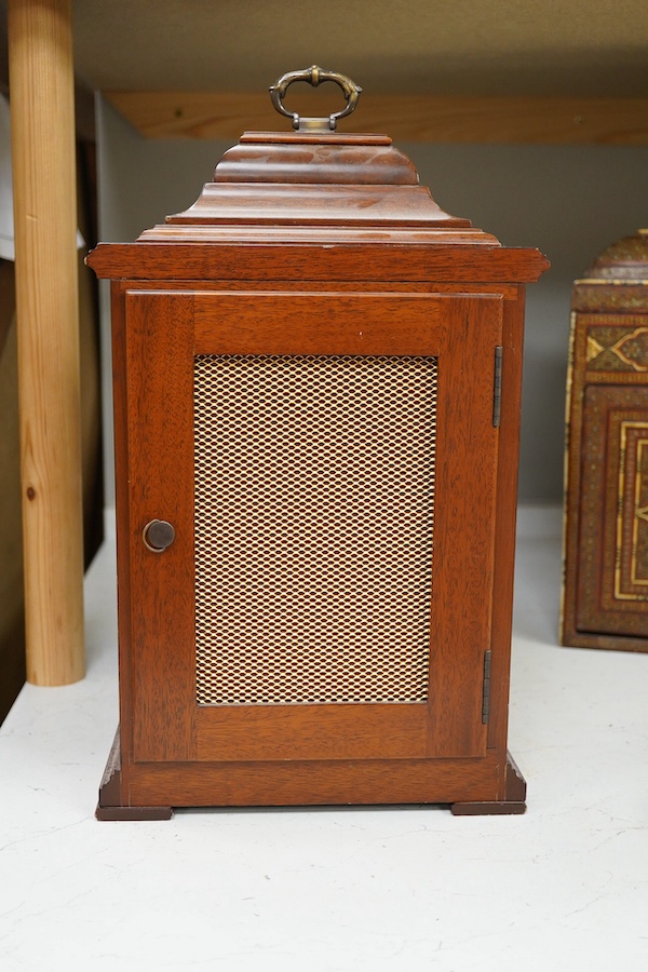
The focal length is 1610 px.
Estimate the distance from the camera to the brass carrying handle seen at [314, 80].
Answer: Approximately 915 mm.
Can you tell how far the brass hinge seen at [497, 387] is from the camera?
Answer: Approximately 879 mm.
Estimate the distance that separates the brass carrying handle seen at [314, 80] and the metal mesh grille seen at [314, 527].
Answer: Approximately 254 mm.
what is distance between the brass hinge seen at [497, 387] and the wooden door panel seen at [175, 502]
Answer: Approximately 186 mm.
